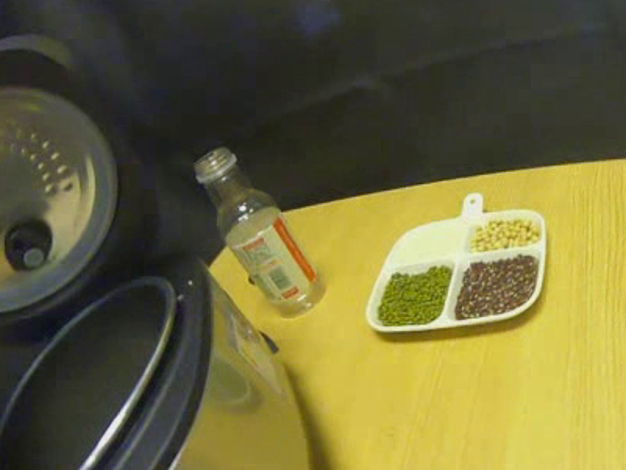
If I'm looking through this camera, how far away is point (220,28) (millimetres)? 620 millimetres
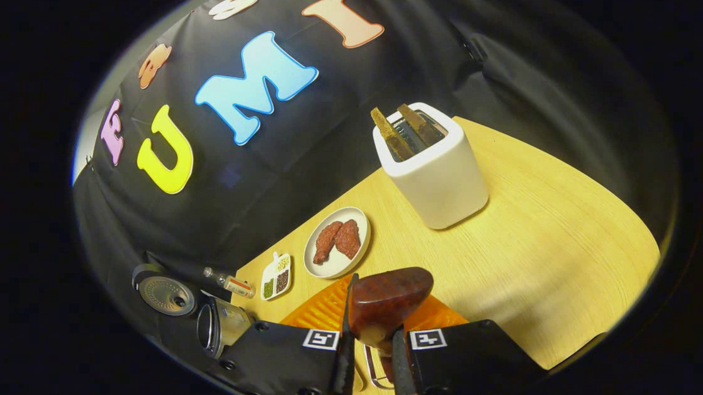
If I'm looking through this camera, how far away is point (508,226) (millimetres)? 222 millimetres
